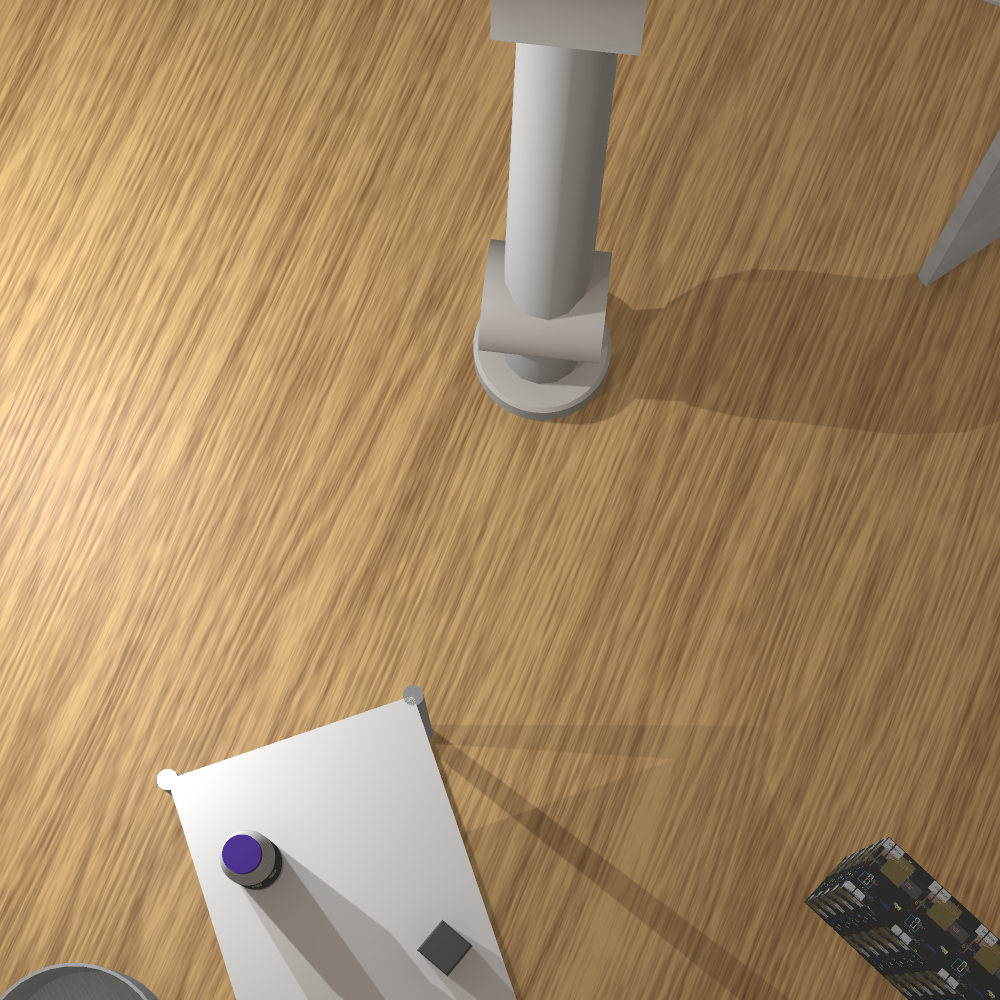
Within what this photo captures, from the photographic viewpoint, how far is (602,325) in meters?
2.04

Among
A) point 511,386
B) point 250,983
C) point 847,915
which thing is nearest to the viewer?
point 250,983

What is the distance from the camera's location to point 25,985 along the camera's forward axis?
2.05 m

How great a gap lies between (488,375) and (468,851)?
45.7 centimetres

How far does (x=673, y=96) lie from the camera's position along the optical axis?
7.605 feet

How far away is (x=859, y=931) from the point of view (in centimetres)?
201.8

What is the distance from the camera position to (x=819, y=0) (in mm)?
2341

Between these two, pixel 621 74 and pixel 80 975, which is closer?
pixel 80 975

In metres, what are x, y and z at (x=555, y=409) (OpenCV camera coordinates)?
(0.054, -0.088, 2.211)

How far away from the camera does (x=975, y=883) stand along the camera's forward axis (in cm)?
214.2

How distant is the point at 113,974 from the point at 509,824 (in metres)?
0.39

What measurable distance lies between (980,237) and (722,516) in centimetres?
36.8

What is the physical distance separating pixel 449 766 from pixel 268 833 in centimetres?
31.2

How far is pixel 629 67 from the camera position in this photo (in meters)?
2.33

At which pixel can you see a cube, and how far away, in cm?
[444, 948], 183.9 cm

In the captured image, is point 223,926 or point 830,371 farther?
point 830,371

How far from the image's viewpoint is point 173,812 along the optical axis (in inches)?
84.93

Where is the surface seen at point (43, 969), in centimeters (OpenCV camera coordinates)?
(-40.6, 41.8, 203.2)
